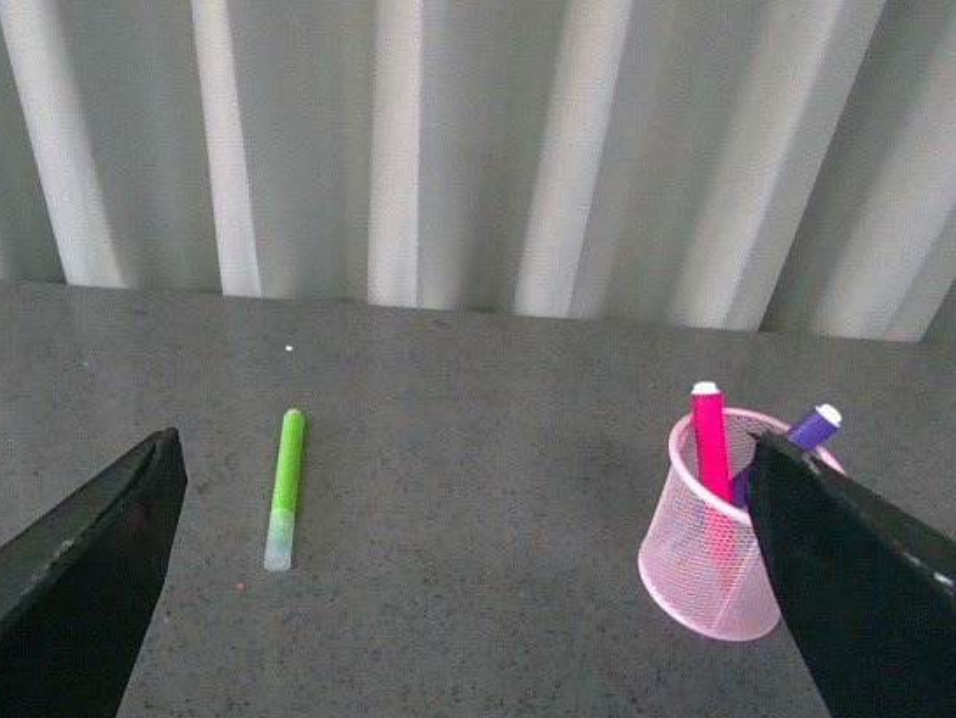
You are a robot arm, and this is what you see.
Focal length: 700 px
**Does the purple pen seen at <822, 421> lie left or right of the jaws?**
Right.

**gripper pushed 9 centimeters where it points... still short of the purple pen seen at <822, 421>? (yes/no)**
Yes.

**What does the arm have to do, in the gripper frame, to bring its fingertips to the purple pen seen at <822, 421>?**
Right by 20.2 centimeters, down by 14.8 centimeters, forward by 19.2 centimeters.

